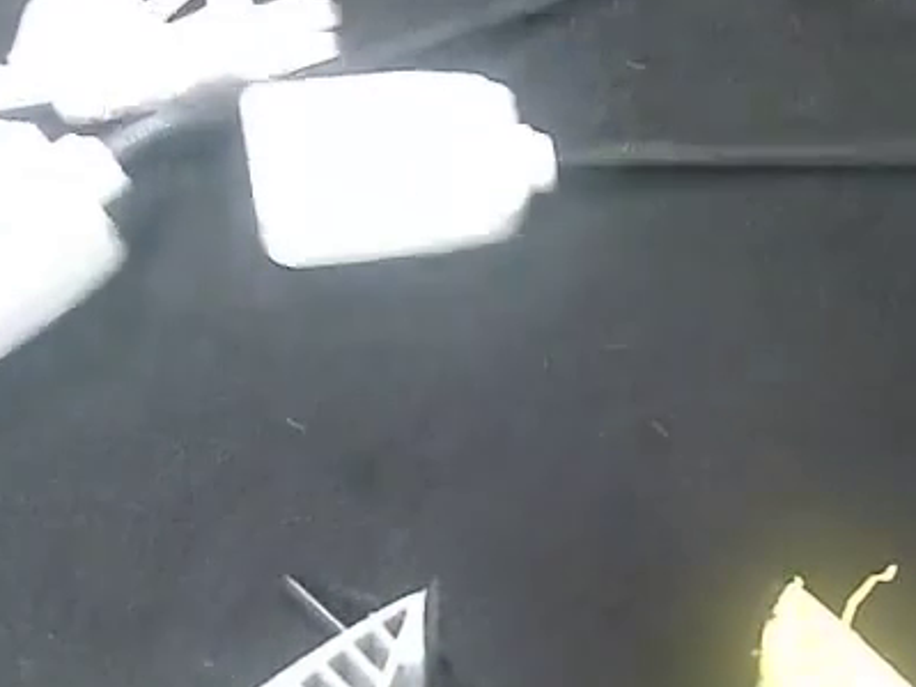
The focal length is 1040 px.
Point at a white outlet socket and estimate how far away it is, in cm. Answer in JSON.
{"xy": [391, 164], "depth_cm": 20.3}
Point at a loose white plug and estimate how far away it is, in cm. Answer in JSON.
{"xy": [152, 35], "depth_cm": 20.7}
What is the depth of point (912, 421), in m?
0.226
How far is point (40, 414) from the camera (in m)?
0.203
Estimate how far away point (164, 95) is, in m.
0.206
